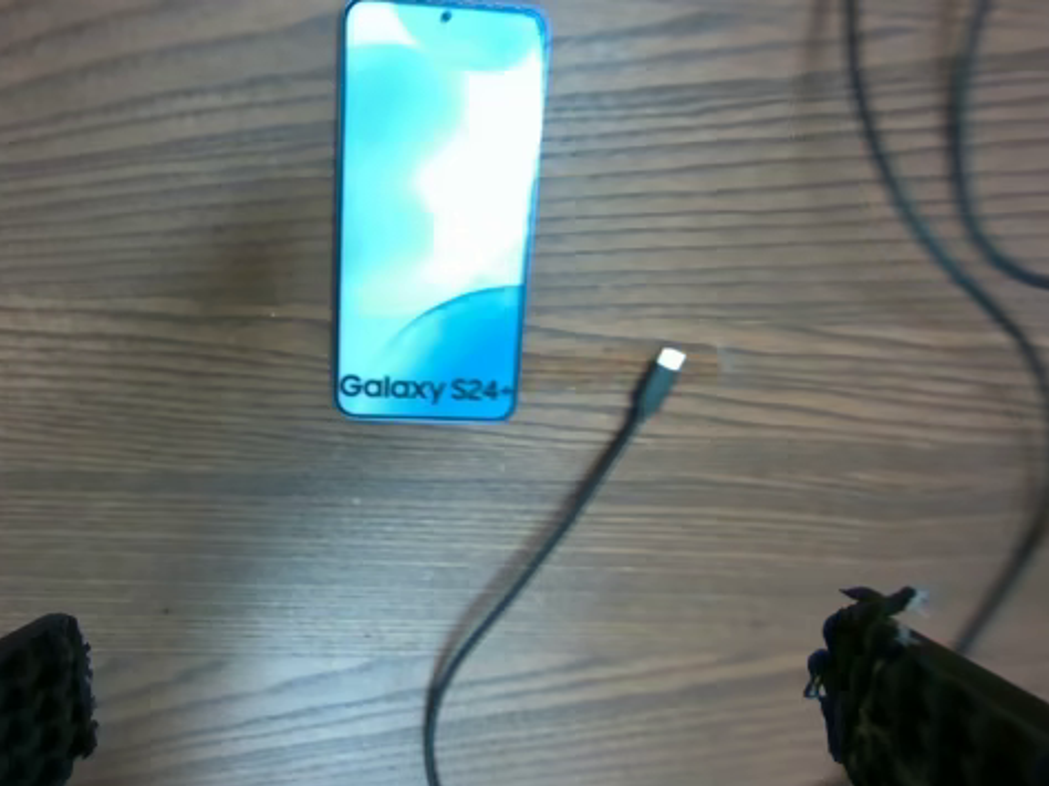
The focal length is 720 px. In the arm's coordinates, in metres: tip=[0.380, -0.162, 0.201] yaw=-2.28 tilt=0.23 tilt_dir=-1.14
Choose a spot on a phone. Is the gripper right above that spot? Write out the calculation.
Phone: at (441, 58)
Where the gripper would land: (385, 357)
Gap right in the picture ≈ 0.021 m
Gap up in the picture ≈ 0.113 m
Picture right, in the arm's axes = (cos(yaw), sin(yaw)) = (cos(-2.28), sin(-2.28)) = (-0.651, -0.759)
Picture up, in the arm's axes = (-sin(yaw), cos(yaw)) = (0.759, -0.651)
Move = gap right × picture right + gap up × picture up = 0.021 × (-0.651, -0.759) + 0.113 × (0.759, -0.651) = (0.072, -0.090) m
Goal = tip + move = (0.380, -0.162) + (0.072, -0.090) = (0.452, -0.252) m
Distance to move = √(0.072² + (-0.090)²) = 0.115 m
Lined up (within 0.02 m)? 0.115 ≥ 0.02, so no
